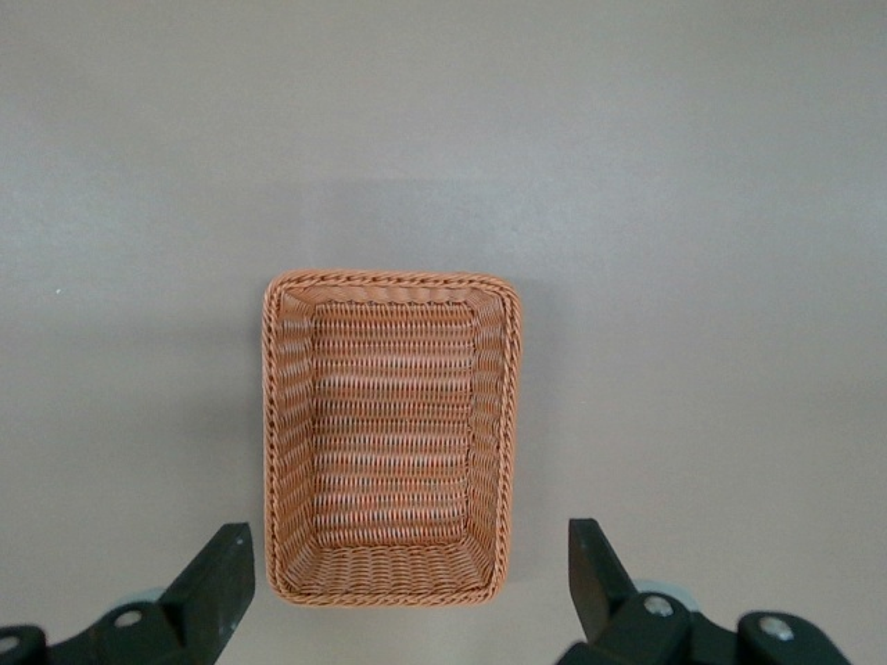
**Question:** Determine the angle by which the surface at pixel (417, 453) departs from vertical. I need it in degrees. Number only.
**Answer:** 89

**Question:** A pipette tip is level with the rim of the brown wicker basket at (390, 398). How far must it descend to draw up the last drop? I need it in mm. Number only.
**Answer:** 57

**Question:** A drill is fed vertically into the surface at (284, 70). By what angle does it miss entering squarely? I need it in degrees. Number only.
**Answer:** 0

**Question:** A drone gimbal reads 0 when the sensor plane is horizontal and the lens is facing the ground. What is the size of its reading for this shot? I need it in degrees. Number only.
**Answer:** 8

